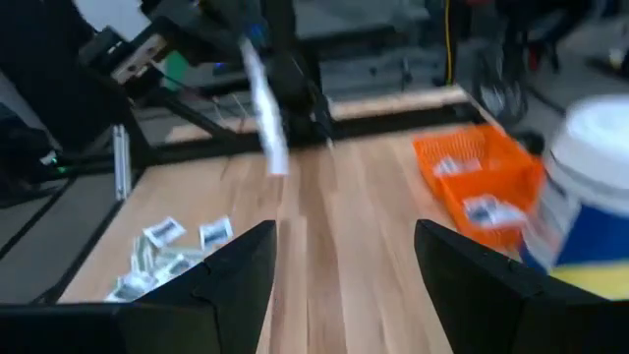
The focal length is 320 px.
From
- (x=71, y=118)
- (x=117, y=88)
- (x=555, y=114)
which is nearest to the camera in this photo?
(x=117, y=88)

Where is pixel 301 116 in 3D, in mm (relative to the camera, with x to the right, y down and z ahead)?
(-40, -126, 671)

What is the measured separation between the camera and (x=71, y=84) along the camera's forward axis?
2.43m

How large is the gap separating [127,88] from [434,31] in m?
3.48

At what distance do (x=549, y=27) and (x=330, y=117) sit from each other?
8.676 ft

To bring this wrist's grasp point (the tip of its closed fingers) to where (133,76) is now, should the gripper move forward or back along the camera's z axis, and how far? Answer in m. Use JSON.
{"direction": "forward", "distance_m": 0.141}

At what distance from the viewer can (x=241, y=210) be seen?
0.55 metres

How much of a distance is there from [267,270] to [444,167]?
1.707 feet

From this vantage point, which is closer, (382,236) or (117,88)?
(117,88)

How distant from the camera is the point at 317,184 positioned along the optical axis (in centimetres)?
58.7

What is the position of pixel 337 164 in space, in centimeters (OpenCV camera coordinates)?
(3.4, -2.3, 62.8)

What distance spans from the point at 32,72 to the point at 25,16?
36.9 cm

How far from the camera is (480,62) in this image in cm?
213.1

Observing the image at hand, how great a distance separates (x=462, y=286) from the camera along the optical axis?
77mm

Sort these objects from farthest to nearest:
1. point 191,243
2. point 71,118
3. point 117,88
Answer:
point 71,118
point 191,243
point 117,88

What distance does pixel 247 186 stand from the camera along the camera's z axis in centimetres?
61.1

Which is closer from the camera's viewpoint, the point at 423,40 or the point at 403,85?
the point at 403,85

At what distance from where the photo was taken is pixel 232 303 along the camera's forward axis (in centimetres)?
6.6

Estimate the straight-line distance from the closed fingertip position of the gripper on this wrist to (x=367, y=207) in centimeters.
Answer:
41.7

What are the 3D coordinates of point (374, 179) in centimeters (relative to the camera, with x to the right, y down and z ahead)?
(9.9, 0.5, 57.6)

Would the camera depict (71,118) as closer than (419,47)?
Yes

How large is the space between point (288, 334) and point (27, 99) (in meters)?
3.02

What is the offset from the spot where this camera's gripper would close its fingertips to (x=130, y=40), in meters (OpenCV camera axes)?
(-0.156, -0.122, 0.132)

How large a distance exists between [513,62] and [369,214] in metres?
2.11

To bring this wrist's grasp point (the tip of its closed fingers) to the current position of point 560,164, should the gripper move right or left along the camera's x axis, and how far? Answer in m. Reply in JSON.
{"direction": "right", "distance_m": 0.197}

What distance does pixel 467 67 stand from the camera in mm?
2843

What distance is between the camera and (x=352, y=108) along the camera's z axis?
794mm
